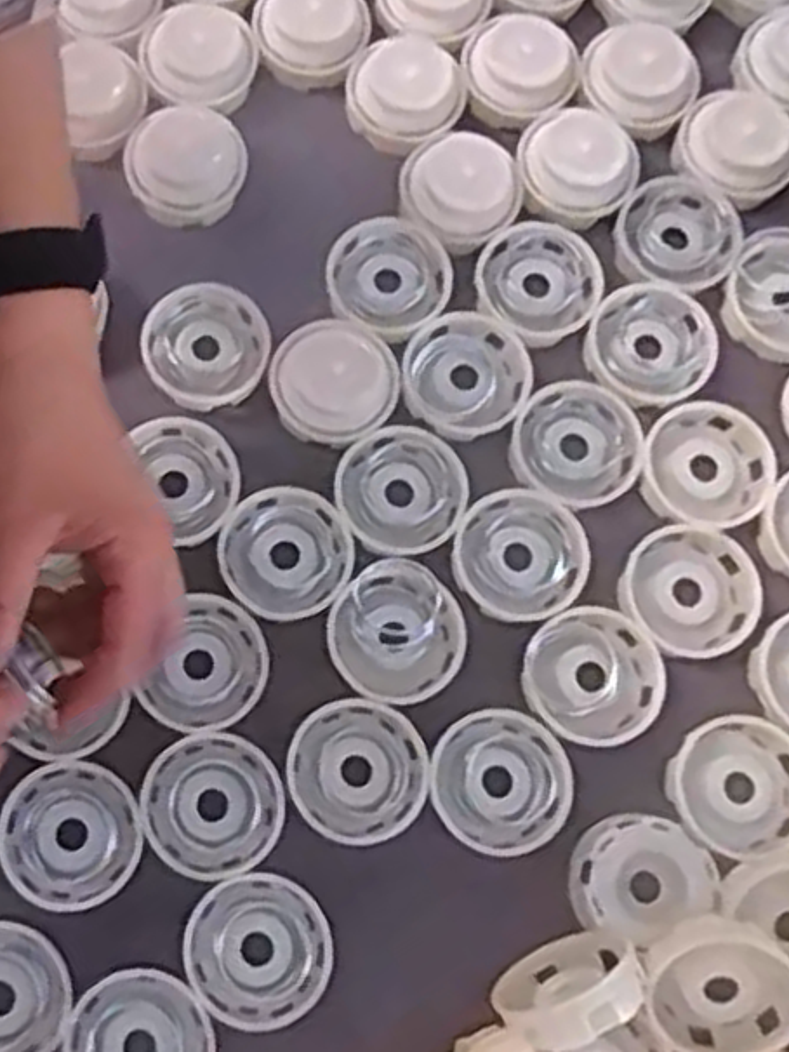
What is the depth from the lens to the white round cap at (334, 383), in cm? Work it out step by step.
Edges: (267, 382), (400, 382)
Real span across the line of sight ≈ 6.4 cm
Apparent span = 400 - 267 = 133 px
Focal length ≈ 1170 px
Distance from the camera = focal length * real span / apparent span = 1170 * 6.4 / 133 = 56.3 cm
